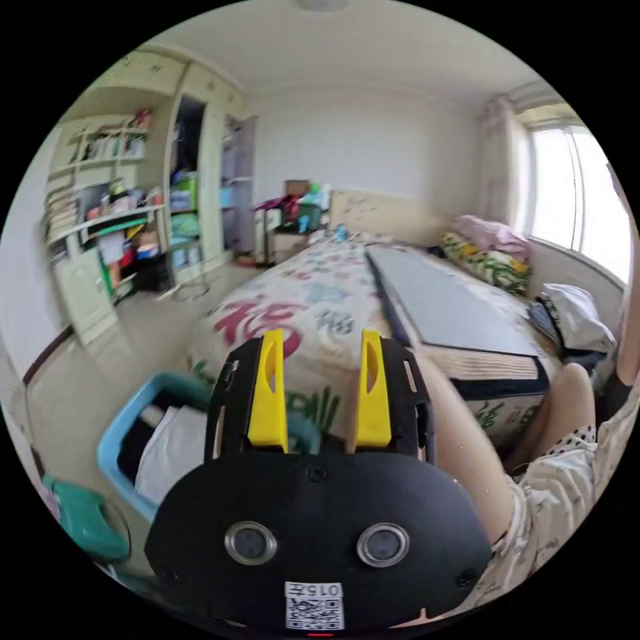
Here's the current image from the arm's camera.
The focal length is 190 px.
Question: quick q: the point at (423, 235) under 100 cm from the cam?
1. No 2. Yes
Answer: 1

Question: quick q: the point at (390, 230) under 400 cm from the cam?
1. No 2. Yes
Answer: 2

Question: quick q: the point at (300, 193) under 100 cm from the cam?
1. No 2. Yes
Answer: 1

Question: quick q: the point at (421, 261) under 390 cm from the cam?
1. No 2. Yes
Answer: 2

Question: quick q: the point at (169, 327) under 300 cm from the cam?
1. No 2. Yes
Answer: 2

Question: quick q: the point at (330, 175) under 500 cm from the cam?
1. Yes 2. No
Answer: 1

